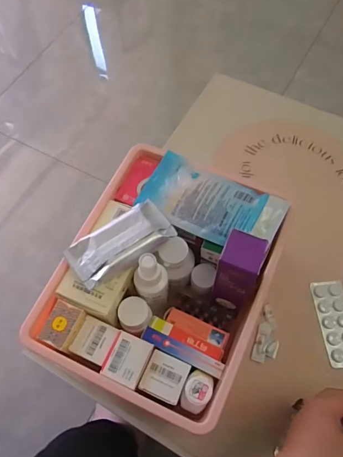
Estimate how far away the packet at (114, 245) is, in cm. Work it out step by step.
Endpoints: (73, 272), (164, 216)
Real size ≈ 12.9 cm
Size in pixels = √((164 - 73)² + (272 - 216)²) = 107 px
Focal length ≈ 370 px
Distance from the camera = focal length × real size / size in pixels = 370 × 12.9 / 107 = 44.6 cm
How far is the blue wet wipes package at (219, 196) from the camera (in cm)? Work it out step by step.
Endpoints: (147, 179), (275, 234)
Real size ≈ 17.8 cm
Size in pixels = √((275 - 147)² + (234 - 179)²) = 139 px
Distance from the camera = focal length × real size / size in pixels = 370 × 17.8 / 139 = 47.4 cm
